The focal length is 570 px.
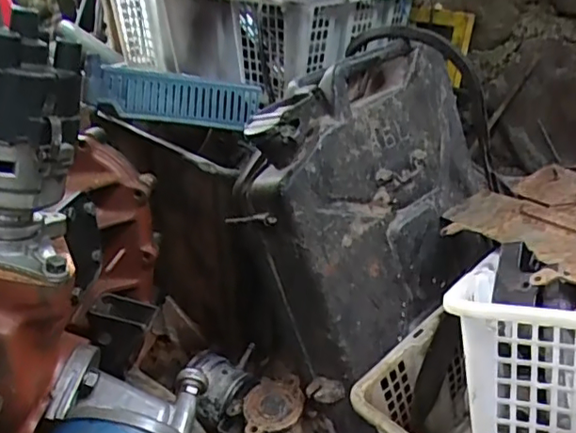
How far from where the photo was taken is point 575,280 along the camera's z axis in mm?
502

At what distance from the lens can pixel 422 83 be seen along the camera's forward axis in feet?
2.330

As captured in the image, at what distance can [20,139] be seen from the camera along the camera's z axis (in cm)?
33.3

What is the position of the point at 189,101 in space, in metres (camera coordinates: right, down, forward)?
(-0.127, -0.149, 0.739)

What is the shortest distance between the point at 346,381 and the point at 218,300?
289 millimetres

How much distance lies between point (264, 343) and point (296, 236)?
31.9 cm

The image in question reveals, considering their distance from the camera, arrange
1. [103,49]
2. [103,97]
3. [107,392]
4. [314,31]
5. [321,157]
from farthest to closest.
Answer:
1. [103,49]
2. [314,31]
3. [103,97]
4. [321,157]
5. [107,392]

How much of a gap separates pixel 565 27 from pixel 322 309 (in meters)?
0.497

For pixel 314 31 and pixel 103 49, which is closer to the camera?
pixel 314 31

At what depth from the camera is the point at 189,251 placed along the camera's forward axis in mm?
888

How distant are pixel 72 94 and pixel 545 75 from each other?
2.273ft

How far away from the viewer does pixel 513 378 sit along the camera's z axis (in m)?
0.441

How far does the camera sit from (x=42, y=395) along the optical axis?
15.99 inches

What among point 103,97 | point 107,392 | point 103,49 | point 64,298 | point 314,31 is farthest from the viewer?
point 103,49

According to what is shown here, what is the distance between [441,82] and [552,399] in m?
0.430

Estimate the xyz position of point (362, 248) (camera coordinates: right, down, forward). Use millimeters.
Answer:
(85, 36, 648)

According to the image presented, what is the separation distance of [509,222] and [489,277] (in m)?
0.129

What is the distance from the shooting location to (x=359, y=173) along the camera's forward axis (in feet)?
2.116

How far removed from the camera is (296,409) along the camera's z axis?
68.6 cm

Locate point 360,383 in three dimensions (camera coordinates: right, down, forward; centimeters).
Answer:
(7.8, 17.9, 61.2)

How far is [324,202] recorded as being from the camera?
62.1 centimetres

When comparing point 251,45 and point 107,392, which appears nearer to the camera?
point 107,392

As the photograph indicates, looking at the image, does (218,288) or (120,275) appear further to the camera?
(218,288)
